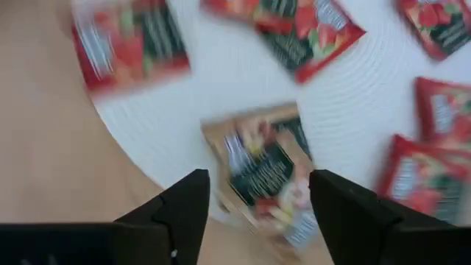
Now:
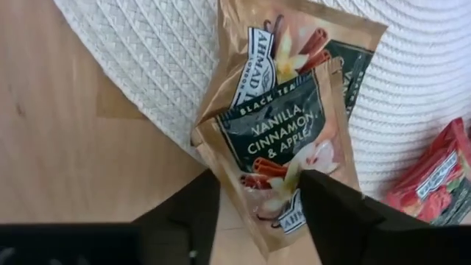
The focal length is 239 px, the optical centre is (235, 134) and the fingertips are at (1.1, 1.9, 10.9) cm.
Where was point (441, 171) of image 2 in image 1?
[404, 175]
